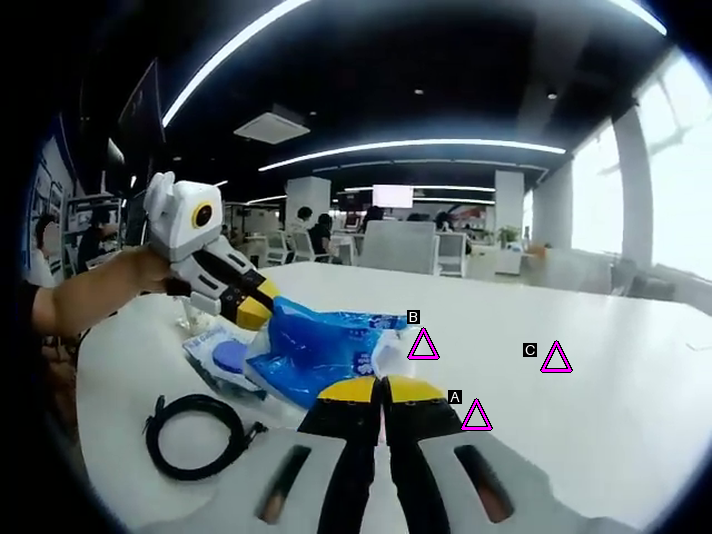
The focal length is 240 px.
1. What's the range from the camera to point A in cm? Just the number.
22.1
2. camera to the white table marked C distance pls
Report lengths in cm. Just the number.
32.0
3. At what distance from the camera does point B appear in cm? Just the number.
40.9
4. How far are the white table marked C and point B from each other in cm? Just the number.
26.0
